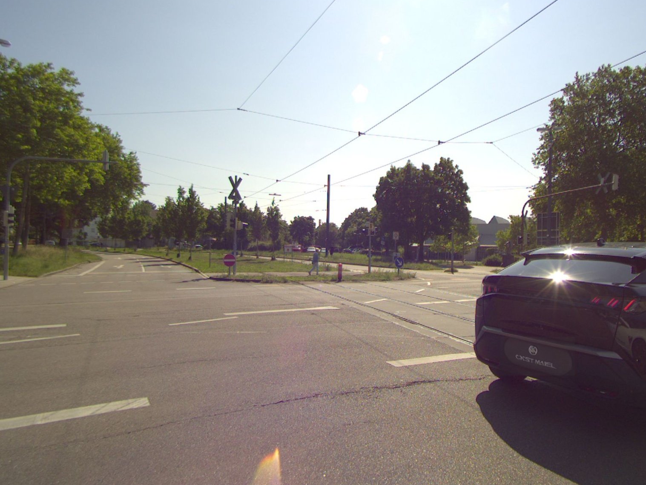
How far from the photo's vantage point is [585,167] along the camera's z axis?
3506 cm

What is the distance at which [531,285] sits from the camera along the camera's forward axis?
340 cm

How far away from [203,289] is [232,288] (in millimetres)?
1007

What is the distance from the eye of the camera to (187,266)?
26.7m

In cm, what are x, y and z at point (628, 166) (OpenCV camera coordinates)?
(2745, -653, 3719)

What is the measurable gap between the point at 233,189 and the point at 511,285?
20.6 m

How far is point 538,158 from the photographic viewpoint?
141ft

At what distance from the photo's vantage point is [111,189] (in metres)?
55.1

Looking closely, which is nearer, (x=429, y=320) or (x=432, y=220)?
(x=429, y=320)

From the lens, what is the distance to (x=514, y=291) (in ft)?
11.5

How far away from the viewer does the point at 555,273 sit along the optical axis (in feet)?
11.3

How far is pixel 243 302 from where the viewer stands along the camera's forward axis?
1054 centimetres

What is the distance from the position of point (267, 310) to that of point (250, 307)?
45 cm

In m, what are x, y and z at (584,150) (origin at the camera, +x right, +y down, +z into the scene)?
(21.72, -7.33, 34.44)

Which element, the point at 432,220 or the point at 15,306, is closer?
the point at 15,306

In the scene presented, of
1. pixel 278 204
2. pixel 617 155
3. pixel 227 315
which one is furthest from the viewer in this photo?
pixel 278 204

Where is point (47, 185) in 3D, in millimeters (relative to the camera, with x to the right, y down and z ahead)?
(-24881, -4961, 38331)

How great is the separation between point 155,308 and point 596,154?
121ft

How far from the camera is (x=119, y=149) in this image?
5266 centimetres

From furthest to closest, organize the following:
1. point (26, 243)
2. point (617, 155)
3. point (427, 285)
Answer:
point (26, 243) → point (617, 155) → point (427, 285)

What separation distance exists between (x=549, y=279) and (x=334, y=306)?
7350 mm

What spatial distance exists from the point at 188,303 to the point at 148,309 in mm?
1006

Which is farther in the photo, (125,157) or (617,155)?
(125,157)
